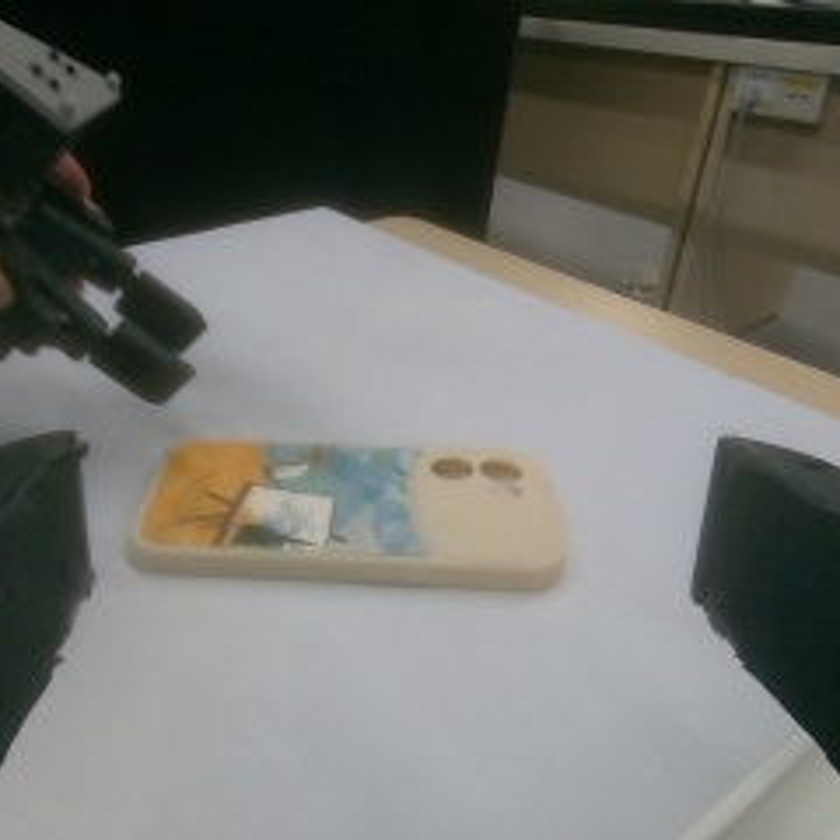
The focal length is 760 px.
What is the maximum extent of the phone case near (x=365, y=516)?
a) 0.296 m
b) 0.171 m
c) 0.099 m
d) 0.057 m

b) 0.171 m

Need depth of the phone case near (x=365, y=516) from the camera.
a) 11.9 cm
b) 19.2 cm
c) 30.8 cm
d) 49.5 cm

c) 30.8 cm

